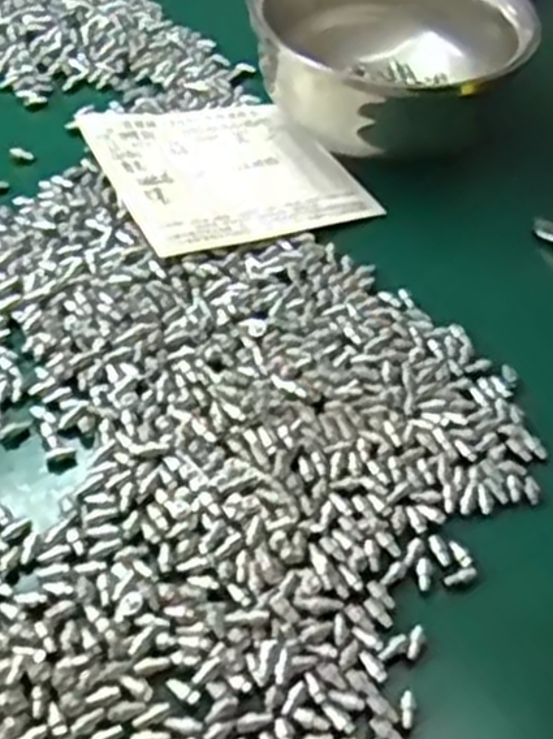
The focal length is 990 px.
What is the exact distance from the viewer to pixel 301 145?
446mm

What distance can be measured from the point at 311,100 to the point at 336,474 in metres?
0.166

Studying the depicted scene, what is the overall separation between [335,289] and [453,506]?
10.5cm

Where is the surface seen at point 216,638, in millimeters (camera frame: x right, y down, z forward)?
(-17, 76, 289)

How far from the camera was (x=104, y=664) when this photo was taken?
284mm

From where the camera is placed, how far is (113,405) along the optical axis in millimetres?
343

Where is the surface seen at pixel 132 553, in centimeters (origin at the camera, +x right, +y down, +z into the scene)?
(-4.4, 5.5, 30.8)

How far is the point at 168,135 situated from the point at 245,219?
0.062 meters

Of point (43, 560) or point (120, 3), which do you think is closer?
point (43, 560)

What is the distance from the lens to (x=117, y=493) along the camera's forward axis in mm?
321

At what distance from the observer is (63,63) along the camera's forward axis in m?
0.478

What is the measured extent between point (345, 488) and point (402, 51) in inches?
9.33

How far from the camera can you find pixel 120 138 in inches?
16.53

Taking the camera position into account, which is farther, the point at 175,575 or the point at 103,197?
the point at 103,197

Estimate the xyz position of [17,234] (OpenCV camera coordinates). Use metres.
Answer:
(-0.103, -0.054, 0.393)

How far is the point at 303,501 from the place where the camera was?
323 mm

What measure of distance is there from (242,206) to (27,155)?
0.103 m

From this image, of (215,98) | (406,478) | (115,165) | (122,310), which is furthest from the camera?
(215,98)

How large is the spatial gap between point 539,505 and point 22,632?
0.545 ft

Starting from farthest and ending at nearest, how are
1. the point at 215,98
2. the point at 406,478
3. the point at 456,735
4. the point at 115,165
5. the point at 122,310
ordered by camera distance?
the point at 215,98
the point at 115,165
the point at 122,310
the point at 406,478
the point at 456,735

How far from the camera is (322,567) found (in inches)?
12.05

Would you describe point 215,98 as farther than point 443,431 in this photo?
Yes

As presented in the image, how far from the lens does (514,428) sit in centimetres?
34.8
